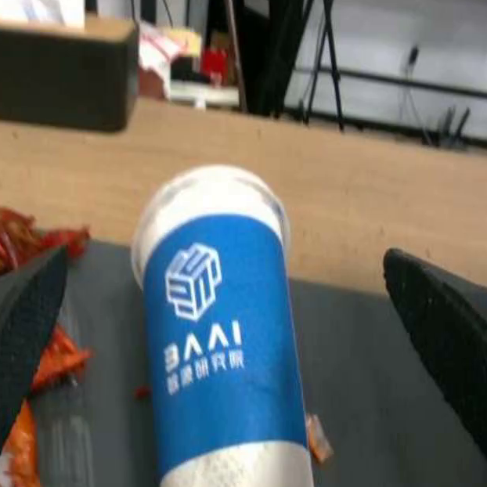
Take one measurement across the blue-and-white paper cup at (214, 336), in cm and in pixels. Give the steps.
Real size ≈ 6.8 cm
Edge pixels: (148, 343), (293, 329)
Size in pixels = √((293 - 148)² + (343 - 329)²) = 146 px
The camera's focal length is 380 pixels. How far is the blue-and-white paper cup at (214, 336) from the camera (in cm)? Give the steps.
Depth = focal length × real size / size in pixels = 380 × 6.8 / 146 = 17.7 cm
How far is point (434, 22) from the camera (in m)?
2.18
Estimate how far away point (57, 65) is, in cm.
38.6
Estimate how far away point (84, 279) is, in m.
0.27
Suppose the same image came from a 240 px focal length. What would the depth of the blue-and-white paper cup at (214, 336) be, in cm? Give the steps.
Depth = focal length × real size / size in pixels = 240 × 6.8 / 146 = 11.2 cm
